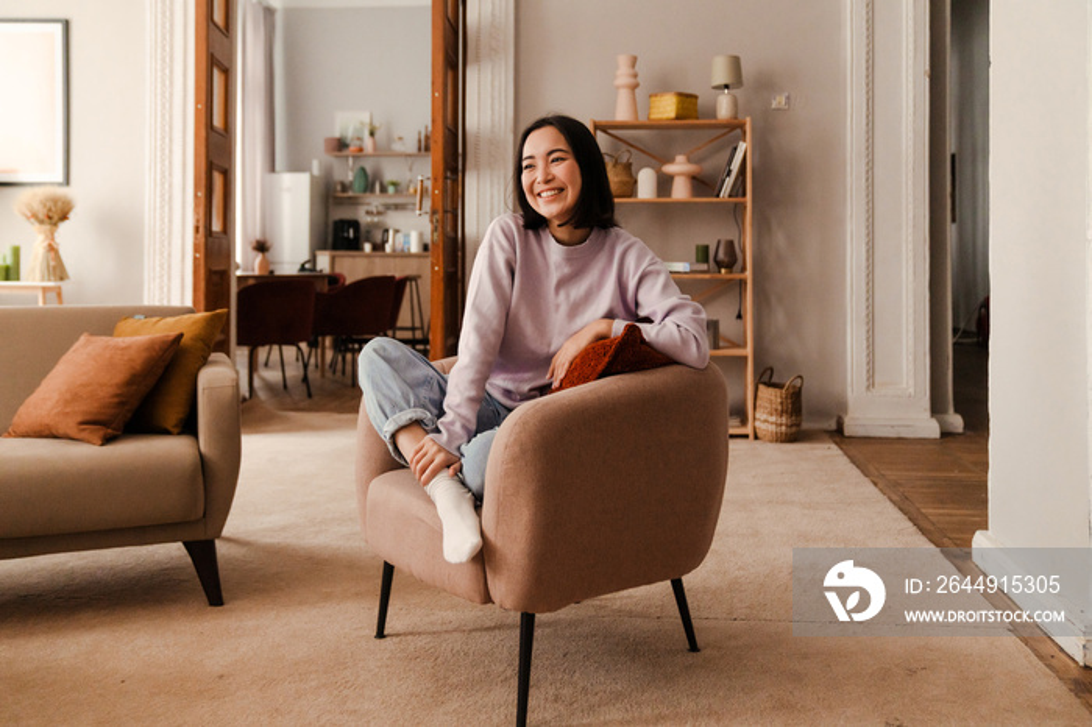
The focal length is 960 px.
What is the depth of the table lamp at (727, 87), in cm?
472.3
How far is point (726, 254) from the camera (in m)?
4.789
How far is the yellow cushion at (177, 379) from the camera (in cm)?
251.2
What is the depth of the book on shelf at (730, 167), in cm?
476.6
